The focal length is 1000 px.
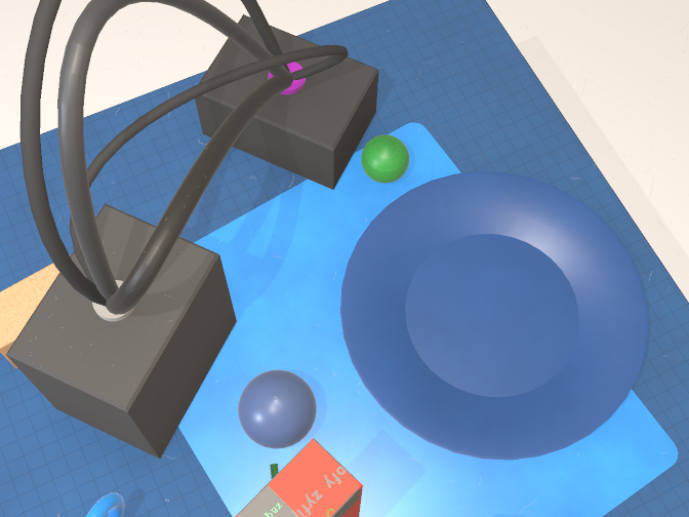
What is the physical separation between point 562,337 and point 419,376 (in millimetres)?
118

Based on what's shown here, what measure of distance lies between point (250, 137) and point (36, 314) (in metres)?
0.249

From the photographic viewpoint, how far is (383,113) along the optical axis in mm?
868

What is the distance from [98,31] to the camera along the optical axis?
457mm

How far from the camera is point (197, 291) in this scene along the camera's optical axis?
657mm

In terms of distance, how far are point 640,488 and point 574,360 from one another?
10.7cm

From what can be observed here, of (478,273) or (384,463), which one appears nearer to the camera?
(384,463)

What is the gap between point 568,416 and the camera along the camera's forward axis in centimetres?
74.3

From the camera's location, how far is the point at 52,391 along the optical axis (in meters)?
0.685

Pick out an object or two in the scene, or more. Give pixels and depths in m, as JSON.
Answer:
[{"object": "plate", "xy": [494, 315], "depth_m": 0.785}, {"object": "ball", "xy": [384, 158], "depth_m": 0.805}]

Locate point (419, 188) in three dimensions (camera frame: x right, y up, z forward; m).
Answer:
(0.062, 0.058, 0.817)

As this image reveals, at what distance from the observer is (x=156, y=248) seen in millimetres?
549

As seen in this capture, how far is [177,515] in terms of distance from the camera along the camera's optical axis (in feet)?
2.382

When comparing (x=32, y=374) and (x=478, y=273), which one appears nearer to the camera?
(x=32, y=374)

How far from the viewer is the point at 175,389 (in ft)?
2.306

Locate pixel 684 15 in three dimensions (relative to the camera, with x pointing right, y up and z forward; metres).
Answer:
(0.606, 0.433, 1.759)

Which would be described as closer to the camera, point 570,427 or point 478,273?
point 570,427

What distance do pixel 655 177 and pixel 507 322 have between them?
941 mm
